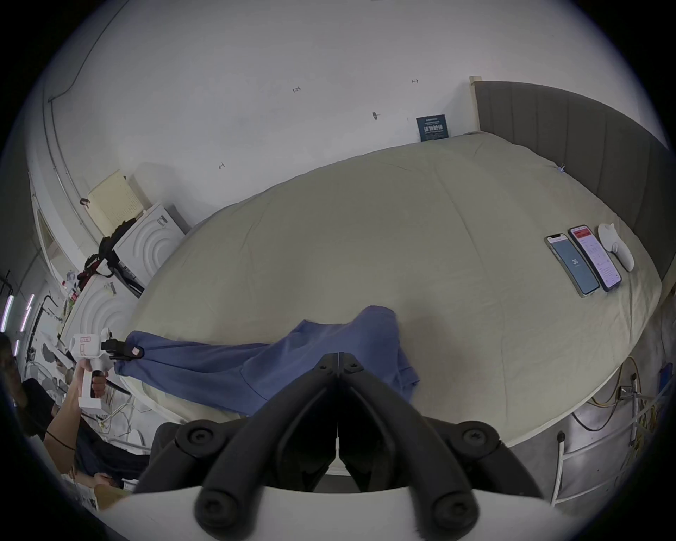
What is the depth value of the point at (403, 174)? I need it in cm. The depth is 57.8 cm.
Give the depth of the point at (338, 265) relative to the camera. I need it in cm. 39.1 cm from the camera.
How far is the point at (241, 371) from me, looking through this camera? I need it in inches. Roughly 10.5 in from the viewpoint.
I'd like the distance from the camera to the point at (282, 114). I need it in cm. The depth is 84.2 cm.
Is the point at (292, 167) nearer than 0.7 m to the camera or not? no
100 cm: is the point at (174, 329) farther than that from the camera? no
